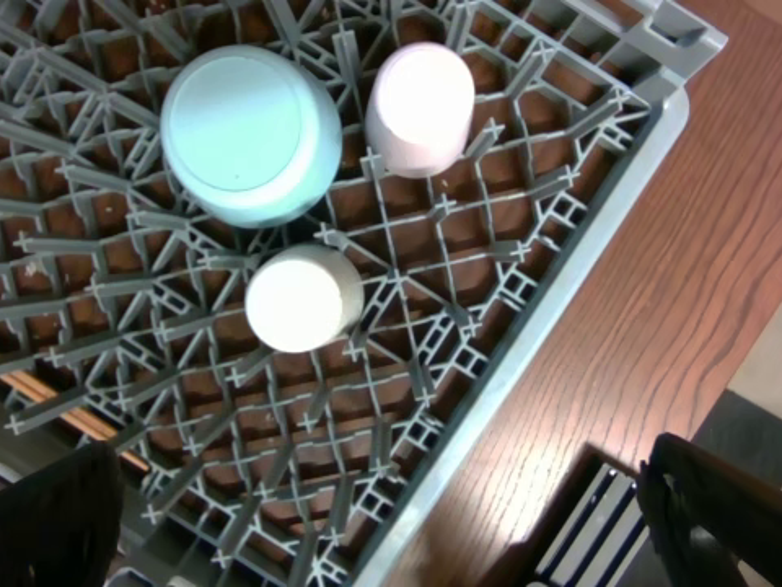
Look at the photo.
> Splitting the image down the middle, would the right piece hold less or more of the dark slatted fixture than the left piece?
more
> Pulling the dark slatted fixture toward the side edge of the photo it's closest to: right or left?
right
